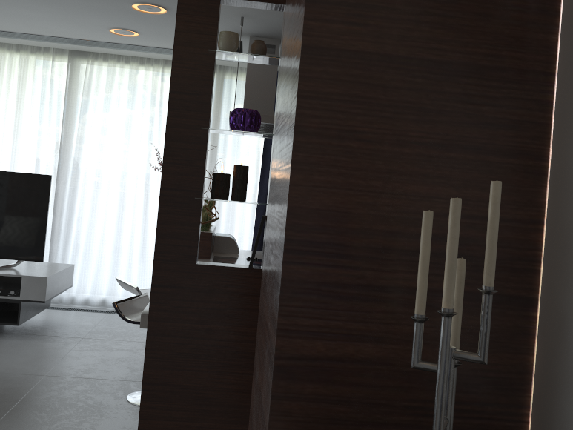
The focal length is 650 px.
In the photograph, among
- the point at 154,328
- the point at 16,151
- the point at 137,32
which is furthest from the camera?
the point at 16,151

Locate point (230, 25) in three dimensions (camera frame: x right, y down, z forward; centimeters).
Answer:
(-43, -145, 494)

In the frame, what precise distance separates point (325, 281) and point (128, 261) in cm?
584

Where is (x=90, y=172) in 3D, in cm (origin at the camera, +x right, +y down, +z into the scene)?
(-198, -43, 664)

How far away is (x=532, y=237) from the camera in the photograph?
3.59 ft

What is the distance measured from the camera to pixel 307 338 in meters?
1.07

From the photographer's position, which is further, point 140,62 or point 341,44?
point 140,62

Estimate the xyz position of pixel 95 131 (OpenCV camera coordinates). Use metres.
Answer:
(-1.94, -0.85, 6.62)

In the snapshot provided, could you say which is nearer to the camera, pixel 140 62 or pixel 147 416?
pixel 147 416

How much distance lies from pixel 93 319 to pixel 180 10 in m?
4.11

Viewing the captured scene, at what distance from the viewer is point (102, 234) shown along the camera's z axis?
21.7 ft

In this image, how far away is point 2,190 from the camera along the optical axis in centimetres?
526

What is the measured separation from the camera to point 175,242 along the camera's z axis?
2.73 metres

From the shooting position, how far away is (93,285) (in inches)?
262

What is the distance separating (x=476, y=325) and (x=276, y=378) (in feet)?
1.11

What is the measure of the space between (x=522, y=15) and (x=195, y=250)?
6.19 feet

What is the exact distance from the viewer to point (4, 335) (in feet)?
17.2

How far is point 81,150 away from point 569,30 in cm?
609

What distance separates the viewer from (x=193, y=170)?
2.72 metres

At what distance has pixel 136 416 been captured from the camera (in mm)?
3716

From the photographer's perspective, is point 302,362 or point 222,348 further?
point 222,348

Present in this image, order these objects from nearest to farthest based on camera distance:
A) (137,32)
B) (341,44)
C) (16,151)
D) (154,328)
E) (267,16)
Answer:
(341,44), (154,328), (267,16), (137,32), (16,151)

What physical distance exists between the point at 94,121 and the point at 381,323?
6.00 m
